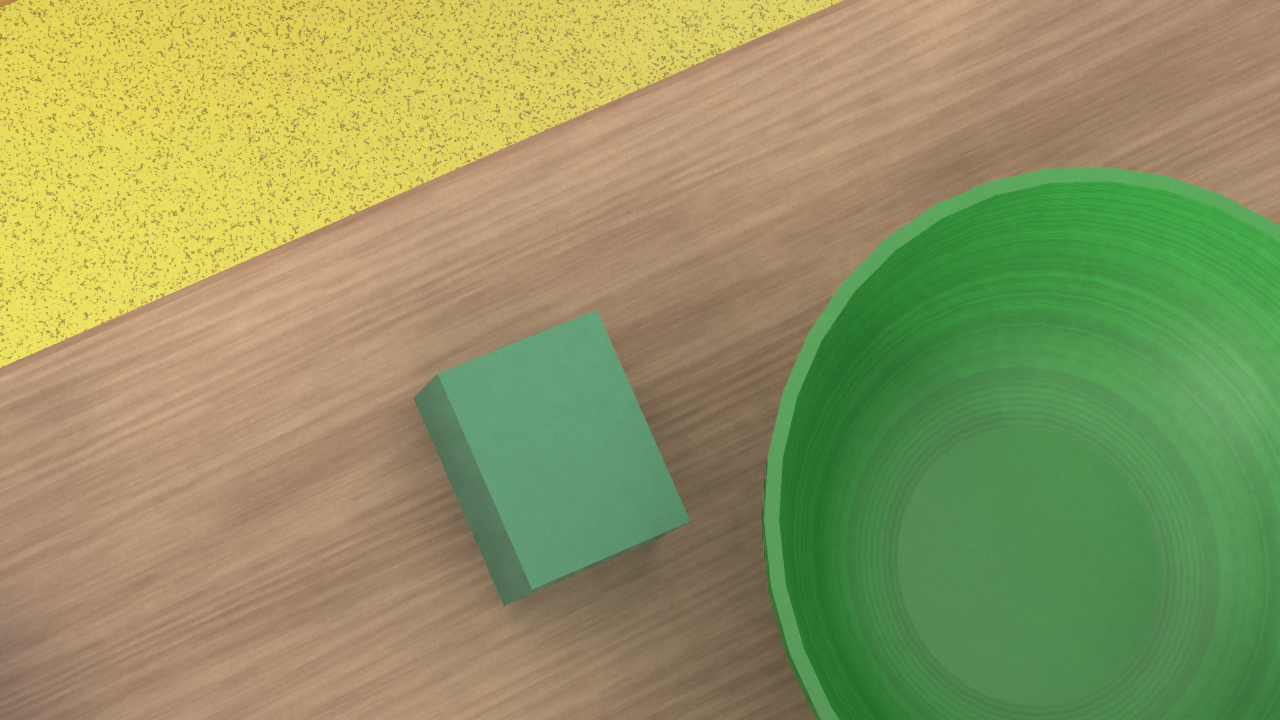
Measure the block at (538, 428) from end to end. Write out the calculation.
True span ≈ 4.7 cm
Opposite edges: (503, 348), (597, 564)
Span in pixels = √((597 − 503)² + (564 − 348)²) = 236 px
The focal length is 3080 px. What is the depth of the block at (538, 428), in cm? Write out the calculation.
Distance from the camera = focal length × true span / span in pixels = 3080 × 4.7 / 236 = 61.3 cm
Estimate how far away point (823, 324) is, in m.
0.599
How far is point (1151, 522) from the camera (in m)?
0.662
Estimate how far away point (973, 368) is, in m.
0.654
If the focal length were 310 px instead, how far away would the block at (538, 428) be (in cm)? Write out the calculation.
Distance from the camera = focal length × true span / span in pixels = 310 × 4.7 / 236 = 6.2 cm
